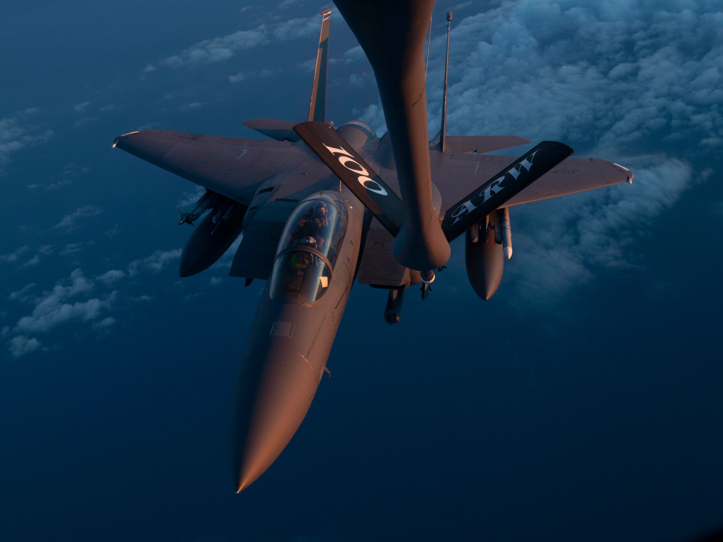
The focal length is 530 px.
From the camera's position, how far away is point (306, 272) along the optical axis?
10437 millimetres

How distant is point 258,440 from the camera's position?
29.1 ft

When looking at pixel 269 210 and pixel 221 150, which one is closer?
pixel 269 210

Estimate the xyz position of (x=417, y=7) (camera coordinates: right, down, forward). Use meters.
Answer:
(0.41, -1.93, 3.82)

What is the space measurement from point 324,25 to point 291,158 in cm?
608

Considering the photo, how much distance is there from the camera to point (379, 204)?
877 cm

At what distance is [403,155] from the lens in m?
5.61

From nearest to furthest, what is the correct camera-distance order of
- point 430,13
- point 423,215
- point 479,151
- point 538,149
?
point 430,13 < point 423,215 < point 538,149 < point 479,151

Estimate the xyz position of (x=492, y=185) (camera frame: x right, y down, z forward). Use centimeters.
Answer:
(248, -162, 990)

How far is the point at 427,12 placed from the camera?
13.1 feet

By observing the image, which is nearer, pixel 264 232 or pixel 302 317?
pixel 302 317

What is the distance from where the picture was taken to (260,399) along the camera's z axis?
9.19 metres

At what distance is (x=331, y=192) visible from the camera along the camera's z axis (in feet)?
41.2

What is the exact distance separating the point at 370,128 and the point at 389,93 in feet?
51.2

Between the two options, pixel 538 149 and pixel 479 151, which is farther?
pixel 479 151

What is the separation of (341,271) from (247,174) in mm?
7574

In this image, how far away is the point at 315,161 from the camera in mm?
16928

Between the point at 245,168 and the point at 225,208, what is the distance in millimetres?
1536

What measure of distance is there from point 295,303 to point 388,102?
19.7ft

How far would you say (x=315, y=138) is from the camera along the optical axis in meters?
7.71

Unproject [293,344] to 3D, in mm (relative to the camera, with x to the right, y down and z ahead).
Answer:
(-1265, 1358, 9786)

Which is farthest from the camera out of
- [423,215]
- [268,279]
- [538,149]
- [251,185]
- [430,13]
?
[251,185]

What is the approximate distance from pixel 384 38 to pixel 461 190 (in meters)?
12.3
